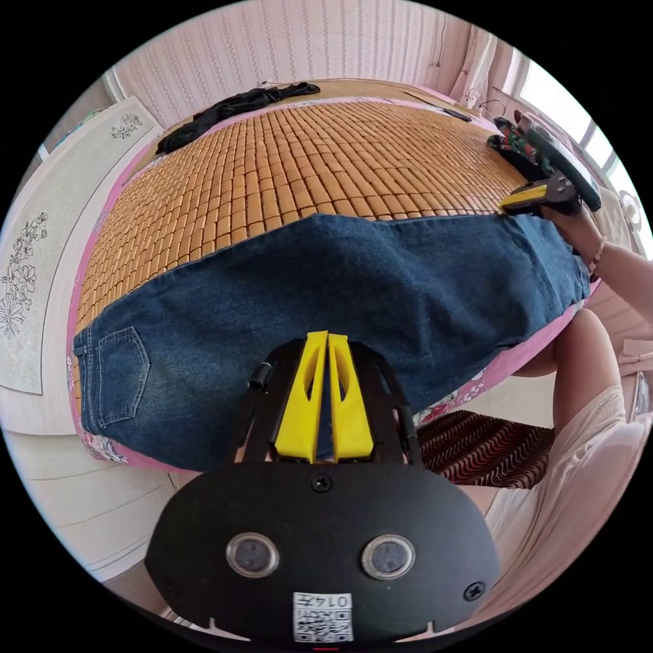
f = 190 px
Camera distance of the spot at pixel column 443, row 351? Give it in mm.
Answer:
The spot at pixel column 443, row 351 sits about 172 millimeters away.
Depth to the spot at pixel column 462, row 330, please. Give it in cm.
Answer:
Somewhere near 17.4 centimeters.
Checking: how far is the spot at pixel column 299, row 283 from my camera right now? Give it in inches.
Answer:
That's 7.0 inches.
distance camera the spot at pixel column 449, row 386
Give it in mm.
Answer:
The depth is 166 millimeters.
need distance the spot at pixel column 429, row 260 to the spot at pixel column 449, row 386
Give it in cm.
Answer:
13.5 centimeters or so.
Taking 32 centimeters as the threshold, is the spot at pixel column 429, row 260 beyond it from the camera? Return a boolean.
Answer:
False
